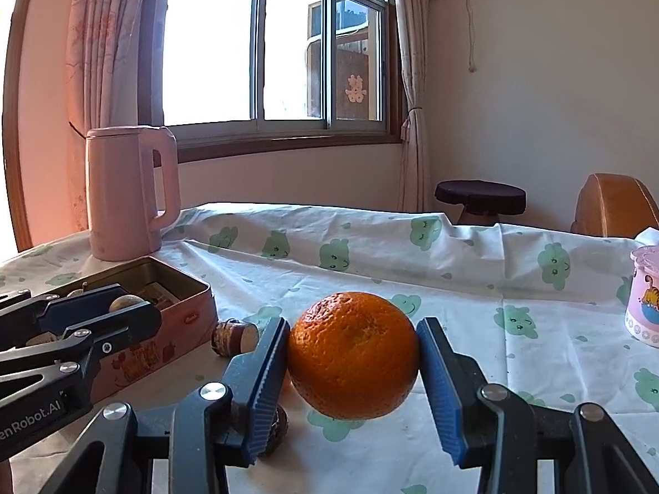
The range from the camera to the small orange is 9.9 cm.
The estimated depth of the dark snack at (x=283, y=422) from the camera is 18.4 cm.
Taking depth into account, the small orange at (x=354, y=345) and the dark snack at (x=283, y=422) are 12.5 cm apart.
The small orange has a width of 4.2 cm.
